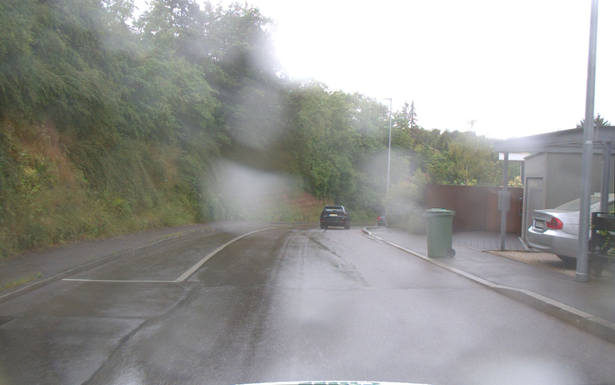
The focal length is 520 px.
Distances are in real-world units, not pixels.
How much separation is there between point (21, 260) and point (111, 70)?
10970 millimetres

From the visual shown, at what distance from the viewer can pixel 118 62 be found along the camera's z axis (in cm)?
2004

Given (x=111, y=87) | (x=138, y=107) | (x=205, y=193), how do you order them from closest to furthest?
(x=111, y=87)
(x=138, y=107)
(x=205, y=193)

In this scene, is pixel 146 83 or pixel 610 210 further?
pixel 146 83

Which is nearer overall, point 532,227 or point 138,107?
point 532,227

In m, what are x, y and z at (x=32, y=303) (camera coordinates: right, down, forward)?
(-3.45, 1.34, 6.38)

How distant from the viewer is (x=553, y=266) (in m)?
9.98

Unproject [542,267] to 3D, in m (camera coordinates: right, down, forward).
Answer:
(4.34, 1.40, 9.75)

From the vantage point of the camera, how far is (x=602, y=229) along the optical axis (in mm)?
8412

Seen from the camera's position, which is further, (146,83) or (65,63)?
(146,83)

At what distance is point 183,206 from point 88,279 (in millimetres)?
17089

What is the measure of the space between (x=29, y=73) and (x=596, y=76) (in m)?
12.3

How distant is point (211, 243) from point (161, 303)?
836cm

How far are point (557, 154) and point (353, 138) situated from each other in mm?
59034

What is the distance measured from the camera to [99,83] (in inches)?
610

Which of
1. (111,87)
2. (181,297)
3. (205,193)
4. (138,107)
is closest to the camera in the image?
(181,297)

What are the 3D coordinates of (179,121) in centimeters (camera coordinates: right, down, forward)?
(-741, -360, 2873)

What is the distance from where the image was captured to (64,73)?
1440cm

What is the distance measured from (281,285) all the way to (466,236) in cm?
1234

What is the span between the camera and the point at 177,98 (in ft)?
90.6

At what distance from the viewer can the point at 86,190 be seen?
43.6ft

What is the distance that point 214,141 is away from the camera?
36.1 m

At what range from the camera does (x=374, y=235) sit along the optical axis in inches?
842
